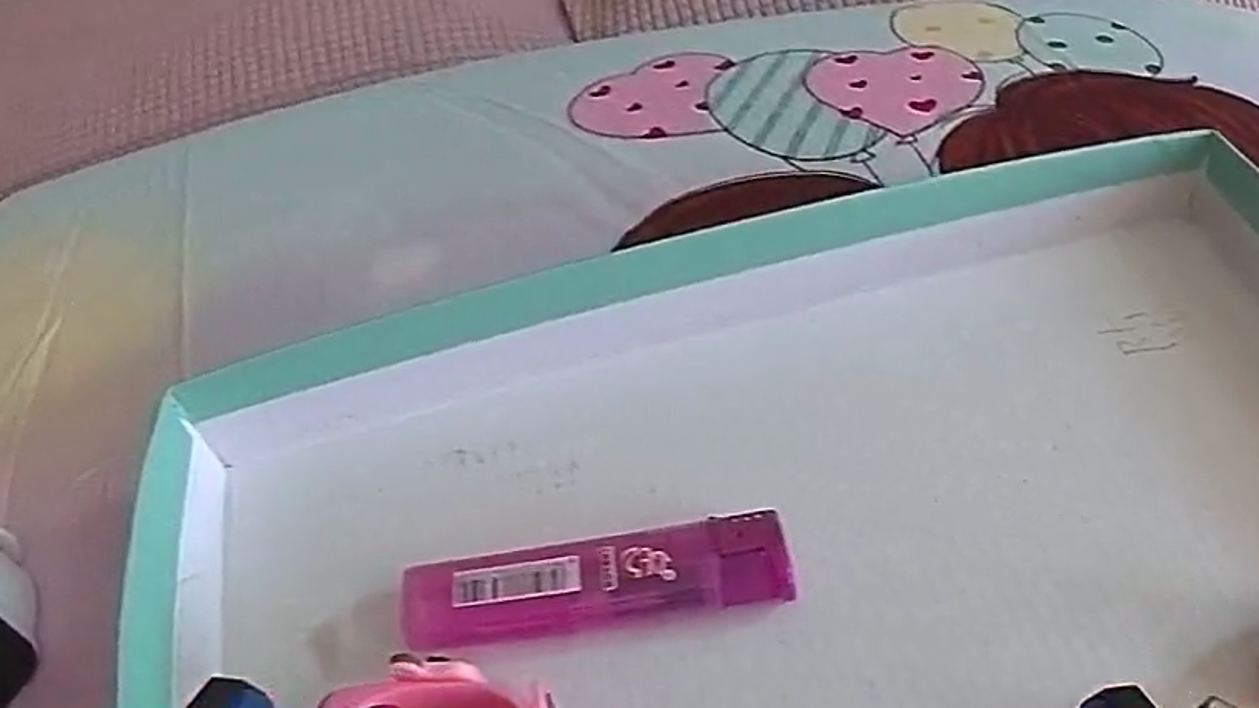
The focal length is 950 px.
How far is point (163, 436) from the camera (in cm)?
20.3
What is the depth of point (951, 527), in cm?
19.7
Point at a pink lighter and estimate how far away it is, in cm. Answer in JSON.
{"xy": [711, 564], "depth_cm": 18.6}
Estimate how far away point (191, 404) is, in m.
0.212
